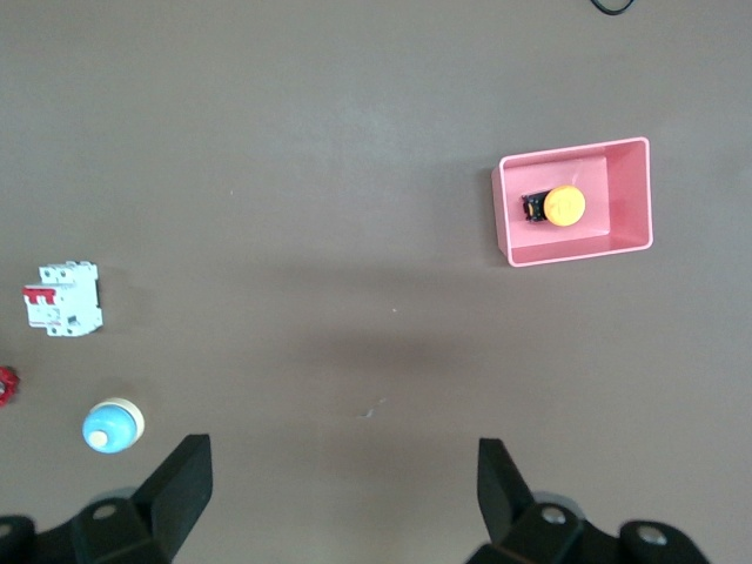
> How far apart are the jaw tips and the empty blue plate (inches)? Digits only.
not visible
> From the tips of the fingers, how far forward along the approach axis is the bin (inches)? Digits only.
12.4
